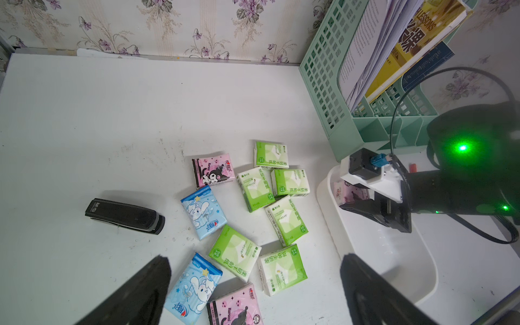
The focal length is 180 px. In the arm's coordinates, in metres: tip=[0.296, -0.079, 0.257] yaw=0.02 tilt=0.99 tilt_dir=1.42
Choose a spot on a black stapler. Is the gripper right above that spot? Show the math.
Black stapler: at (124, 215)
Going straight down, the gripper lands at: (220, 264)
Offset right in the picture ≈ -0.148 m
Offset up in the picture ≈ 0.061 m
Picture right, in the arm's axes = (cos(yaw), sin(yaw)) = (cos(0.02), sin(0.02)) = (1.000, 0.020)
Picture up, in the arm's axes = (-sin(yaw), cos(yaw)) = (-0.020, 1.000)
Move = offset right * picture right + offset up * picture up = -0.148 * (1.000, 0.020) + 0.061 * (-0.020, 1.000) = (-0.149, 0.058) m
New position = tip + move = (0.296, -0.079) + (-0.149, 0.058) = (0.147, -0.021) m
Length of the move = sqrt((-0.149)^2 + 0.058^2) = 0.160 m
Lined up (within 0.02 m)? 0.160 >= 0.02, so no
